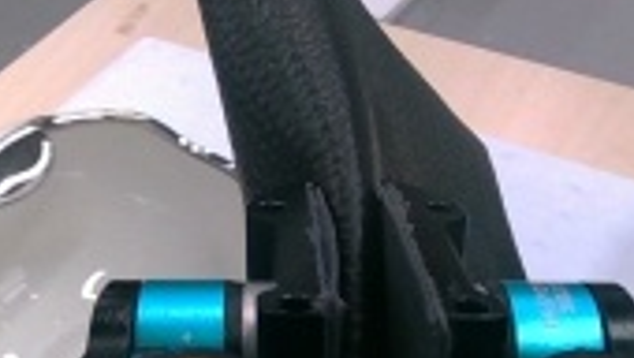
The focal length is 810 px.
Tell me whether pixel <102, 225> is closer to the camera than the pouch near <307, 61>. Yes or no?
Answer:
no
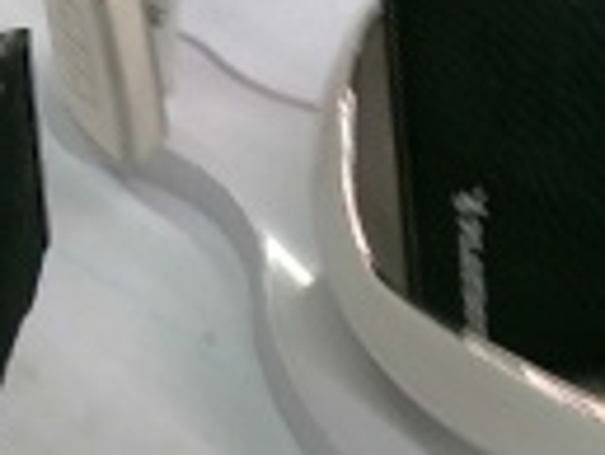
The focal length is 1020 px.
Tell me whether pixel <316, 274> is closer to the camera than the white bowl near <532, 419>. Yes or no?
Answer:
no
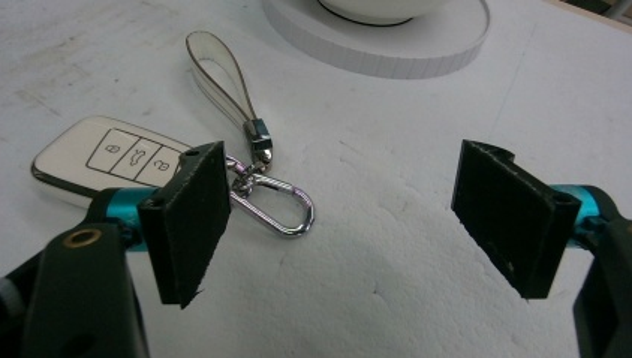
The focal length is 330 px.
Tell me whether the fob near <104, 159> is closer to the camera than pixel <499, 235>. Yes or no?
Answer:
no
